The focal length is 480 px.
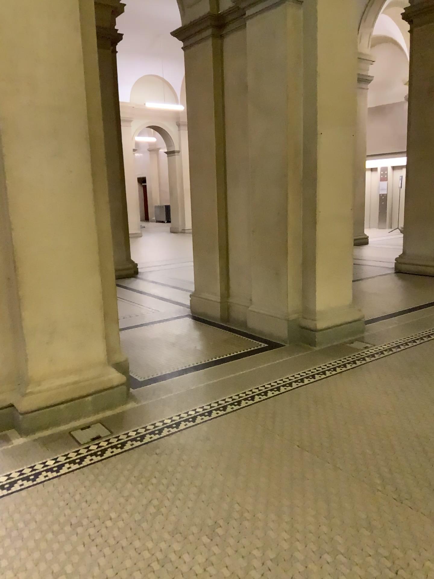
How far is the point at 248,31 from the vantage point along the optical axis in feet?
14.5

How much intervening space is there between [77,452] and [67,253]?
1.22 m

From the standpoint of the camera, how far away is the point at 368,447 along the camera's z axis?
8.73 feet

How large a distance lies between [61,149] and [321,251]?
99.6 inches

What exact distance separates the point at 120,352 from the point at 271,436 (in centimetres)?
137

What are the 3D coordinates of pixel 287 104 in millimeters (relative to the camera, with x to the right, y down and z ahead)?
(644, -1623, 4359)

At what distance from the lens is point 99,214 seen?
3.20 metres

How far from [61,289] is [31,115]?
42.1 inches

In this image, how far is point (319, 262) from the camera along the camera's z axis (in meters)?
4.51

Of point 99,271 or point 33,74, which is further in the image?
point 99,271

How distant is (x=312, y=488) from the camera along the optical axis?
231 centimetres

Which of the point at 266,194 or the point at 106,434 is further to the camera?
the point at 266,194

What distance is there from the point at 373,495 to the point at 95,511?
4.23ft

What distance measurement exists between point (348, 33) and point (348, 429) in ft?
11.6

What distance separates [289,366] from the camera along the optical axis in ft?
13.0

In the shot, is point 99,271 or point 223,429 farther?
point 99,271

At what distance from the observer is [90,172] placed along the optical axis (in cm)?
309

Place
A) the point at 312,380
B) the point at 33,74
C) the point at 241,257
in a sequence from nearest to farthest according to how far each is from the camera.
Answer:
the point at 33,74 → the point at 312,380 → the point at 241,257

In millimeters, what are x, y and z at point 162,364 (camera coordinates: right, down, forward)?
(-456, 694, 4117)

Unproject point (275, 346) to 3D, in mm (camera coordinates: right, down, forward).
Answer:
(561, 590, 4512)

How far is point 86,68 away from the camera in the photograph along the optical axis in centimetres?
302

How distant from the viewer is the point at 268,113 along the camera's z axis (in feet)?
14.7

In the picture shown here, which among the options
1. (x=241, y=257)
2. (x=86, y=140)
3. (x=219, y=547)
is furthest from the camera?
(x=241, y=257)
